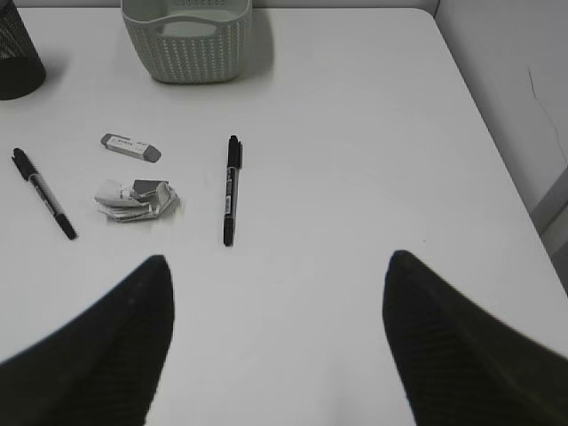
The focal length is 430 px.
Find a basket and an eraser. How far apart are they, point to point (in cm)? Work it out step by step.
Basket: pixel (186, 40), depth ≈ 48.5 cm
Eraser: pixel (119, 144), depth ≈ 46.5 cm
Gap in the image plane ≈ 13.5 cm
Depth gap = 48.5 - 46.5 = 2.0 cm
Straight-line distance = √(gap in the image plane² + depth gap²) = √(13.5² + 2.0²) = 13.6 cm
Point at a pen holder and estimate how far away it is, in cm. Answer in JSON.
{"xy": [22, 71], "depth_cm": 51.4}
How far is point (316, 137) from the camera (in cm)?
49.4
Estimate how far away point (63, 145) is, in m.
0.475
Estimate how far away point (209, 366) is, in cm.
33.5
